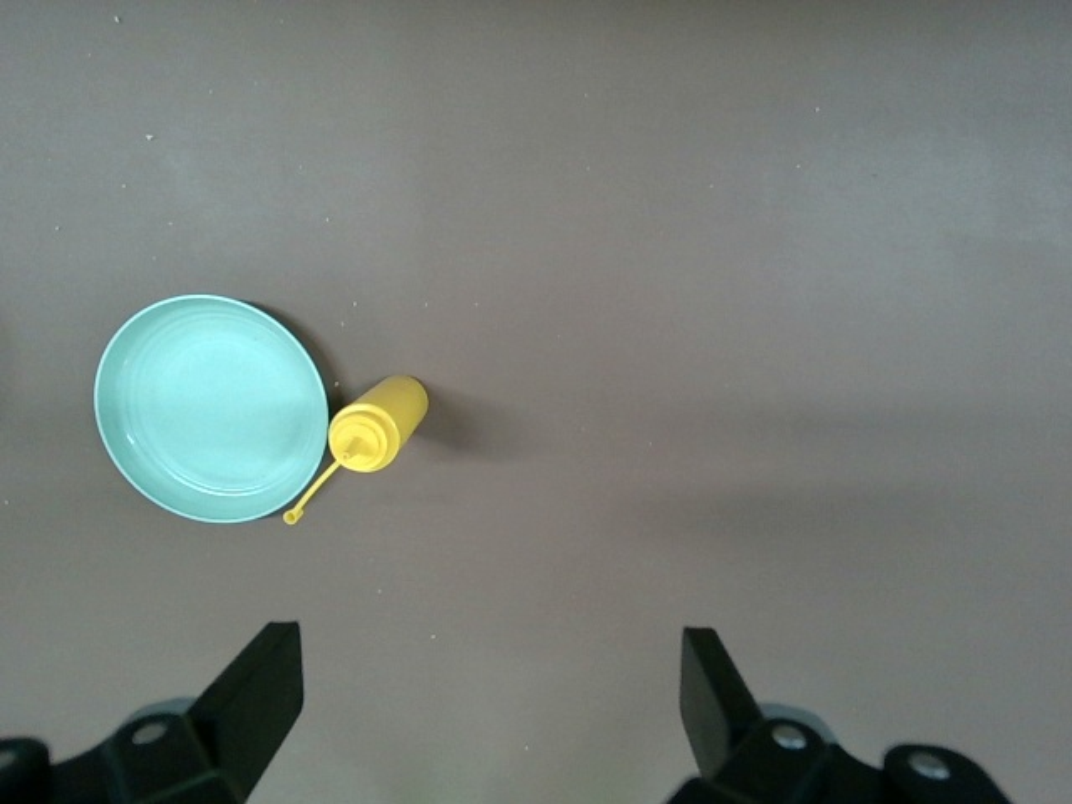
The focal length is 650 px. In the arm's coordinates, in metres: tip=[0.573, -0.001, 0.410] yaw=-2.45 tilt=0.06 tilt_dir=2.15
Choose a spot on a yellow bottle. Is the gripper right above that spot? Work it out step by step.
Yellow bottle: at (371, 427)
Where the gripper would land: (526, 392)
Offset right in the picture ≈ -0.100 m
Offset up in the picture ≈ 0.000 m
Picture right, in the arm's axes = (cos(yaw), sin(yaw)) = (cos(-2.45), sin(-2.45)) = (-0.770, -0.638)
Picture up, in the arm's axes = (-sin(yaw), cos(yaw)) = (0.638, -0.770)
Move = offset right × picture right + offset up × picture up = -0.100 × (-0.770, -0.638) + 0.000 × (0.638, -0.770) = (0.077, 0.064) m
Goal = tip + move = (0.573, -0.001) + (0.077, 0.064) = (0.650, 0.063) m
Length of the move = √(0.077² + 0.064²) = 0.100 m
Lined up (within 0.02 m)? 0.100 ≥ 0.02, so no
